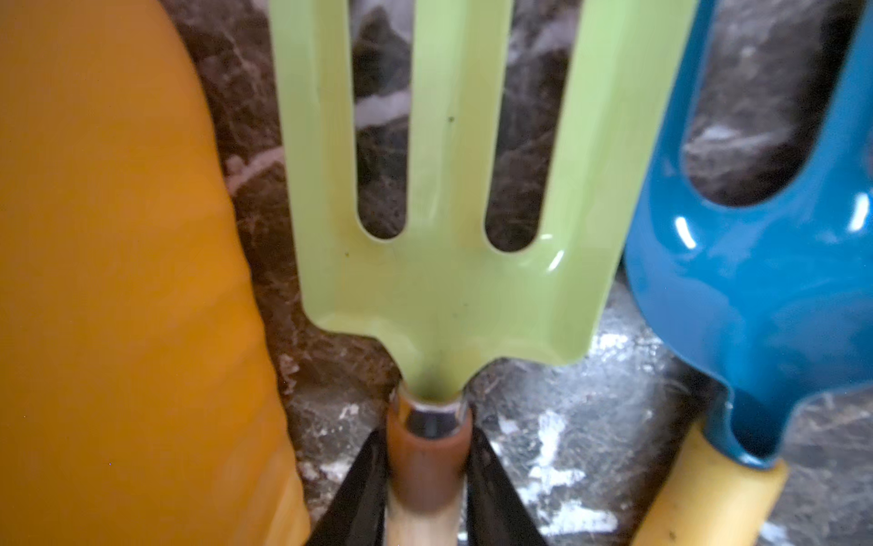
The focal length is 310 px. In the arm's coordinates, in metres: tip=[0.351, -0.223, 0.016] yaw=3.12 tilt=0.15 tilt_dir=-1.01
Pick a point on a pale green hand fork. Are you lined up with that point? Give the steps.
Pale green hand fork: pixel (459, 304)
Going straight down, the gripper lands at: (426, 445)
Gap right in the picture: about 0.008 m
Gap up in the picture: about 0.046 m
Picture right, in the arm's axes = (cos(yaw), sin(yaw)) = (cos(3.12), sin(3.12)) = (-1.000, 0.022)
Picture up, in the arm's axes = (-sin(yaw), cos(yaw)) = (-0.022, -1.000)
Move = gap right * picture right + gap up * picture up = 0.008 * (-1.000, 0.022) + 0.046 * (-0.022, -1.000) = (-0.009, -0.046) m
Target = tip + move = (0.351, -0.223) + (-0.009, -0.046) = (0.342, -0.269) m
Distance to move = sqrt((-0.009)^2 + (-0.046)^2) = 0.047 m
Lined up (within 0.02 m)? 0.047 >= 0.02, so no
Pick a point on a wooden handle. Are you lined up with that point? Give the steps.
Wooden handle: pixel (425, 463)
Going straight down, the gripper lands at: (426, 445)
Gap right in the picture: about 0.001 m
Gap up in the picture: about 0.013 m (as if seen from straight overhead; perspective puts the point's pixel below the landing spot)
Picture right, in the arm's axes = (cos(yaw), sin(yaw)) = (cos(3.12), sin(3.12)) = (-1.000, 0.022)
Picture up, in the arm's axes = (-sin(yaw), cos(yaw)) = (-0.022, -1.000)
Move = gap right * picture right + gap up * picture up = 0.001 * (-1.000, 0.022) + 0.013 * (-0.022, -1.000) = (-0.001, -0.013) m
Target = tip + move = (0.351, -0.223) + (-0.001, -0.013) = (0.350, -0.236) m
Distance to move = sqrt((-0.001)^2 + (-0.013)^2) = 0.013 m
Lined up (within 0.02 m)? 0.013 < 0.02, so yes
